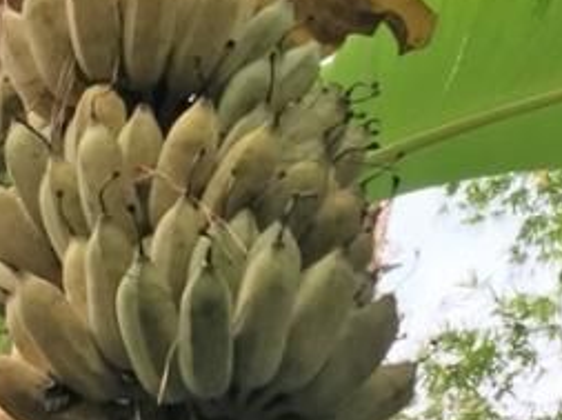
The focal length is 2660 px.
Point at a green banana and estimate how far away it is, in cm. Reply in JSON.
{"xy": [265, 307], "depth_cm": 201.1}
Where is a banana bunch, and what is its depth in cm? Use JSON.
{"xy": [183, 247], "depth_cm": 204.0}
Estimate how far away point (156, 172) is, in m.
2.089
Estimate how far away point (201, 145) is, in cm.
210.2
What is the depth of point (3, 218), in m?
2.211
